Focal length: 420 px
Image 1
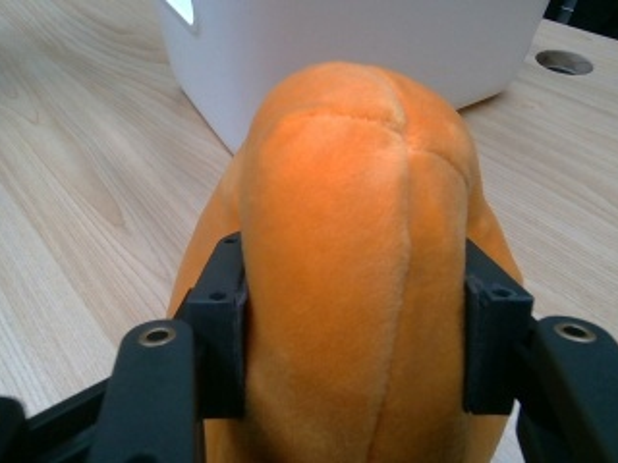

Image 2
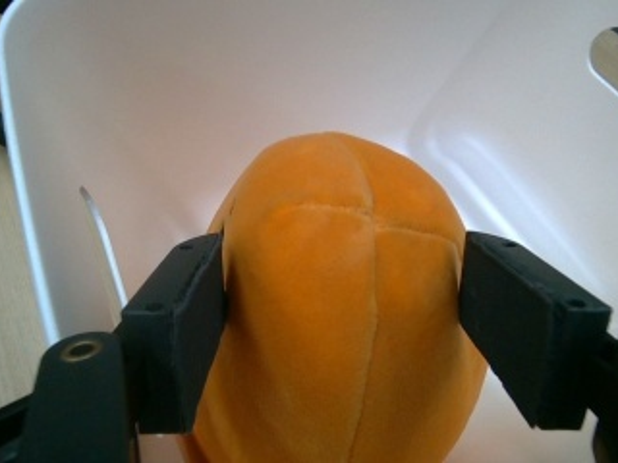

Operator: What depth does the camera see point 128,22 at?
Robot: The distance from the camera to point 128,22 is 14.2 centimetres.
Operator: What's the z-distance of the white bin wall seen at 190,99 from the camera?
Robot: The white bin wall seen at 190,99 has a depth from the camera of 18.5 centimetres.
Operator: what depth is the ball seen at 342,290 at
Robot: From the lens, the ball seen at 342,290 is about 8.1 centimetres away.
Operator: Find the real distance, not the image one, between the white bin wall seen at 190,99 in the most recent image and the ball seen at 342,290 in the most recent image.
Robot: The ball seen at 342,290 in the most recent image lies at a distance from the white bin wall seen at 190,99 in the most recent image of about 13.9 centimetres.
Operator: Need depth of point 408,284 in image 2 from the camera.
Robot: Along the camera's viewing axis, point 408,284 in image 2 is 8.5 centimetres out.
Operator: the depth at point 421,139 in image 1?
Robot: Looking through the camera, point 421,139 in image 1 is about 7.9 centimetres away.
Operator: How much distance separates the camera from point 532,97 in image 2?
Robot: Seen from the camera, point 532,97 in image 2 lies at a depth of 24.4 centimetres.
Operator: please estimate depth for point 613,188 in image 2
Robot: From where the picture was taken, point 613,188 in image 2 is about 22.5 centimetres away.
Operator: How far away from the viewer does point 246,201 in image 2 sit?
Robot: Point 246,201 in image 2 sits 9.5 centimetres from the camera.
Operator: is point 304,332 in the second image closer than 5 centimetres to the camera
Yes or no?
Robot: no
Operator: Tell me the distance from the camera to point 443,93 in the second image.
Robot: From the lens, point 443,93 in the second image is about 26.6 centimetres away.
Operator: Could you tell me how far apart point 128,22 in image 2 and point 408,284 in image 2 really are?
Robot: The vector from point 128,22 in image 2 to point 408,284 in image 2 has a length of 12.9 centimetres.
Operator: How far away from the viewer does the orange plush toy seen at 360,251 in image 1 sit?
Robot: The camera's distance to the orange plush toy seen at 360,251 in image 1 comes out to 6.8 centimetres.
